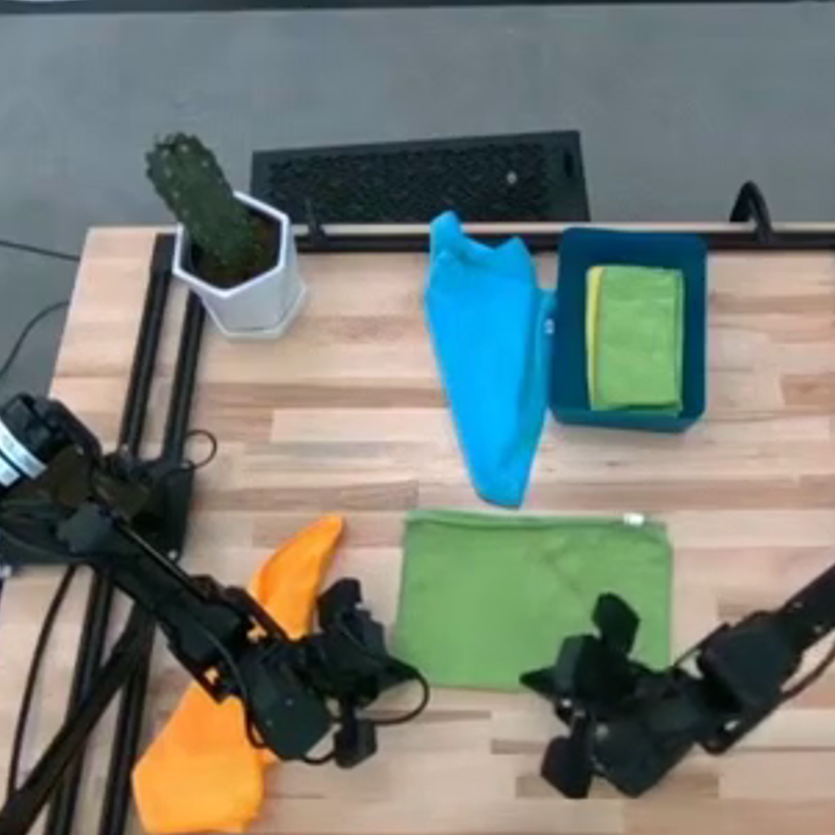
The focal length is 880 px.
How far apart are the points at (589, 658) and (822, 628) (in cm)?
21.1
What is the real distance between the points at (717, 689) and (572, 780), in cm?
15.9
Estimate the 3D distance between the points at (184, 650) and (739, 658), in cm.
48.0
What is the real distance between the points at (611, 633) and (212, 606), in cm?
37.6
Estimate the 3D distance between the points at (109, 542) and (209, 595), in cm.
13.3
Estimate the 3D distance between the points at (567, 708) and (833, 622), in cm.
24.2
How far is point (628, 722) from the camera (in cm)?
71.7
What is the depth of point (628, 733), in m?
0.716
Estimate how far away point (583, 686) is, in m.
0.784
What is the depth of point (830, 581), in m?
0.685
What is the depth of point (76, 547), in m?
0.664
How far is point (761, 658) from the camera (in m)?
0.725
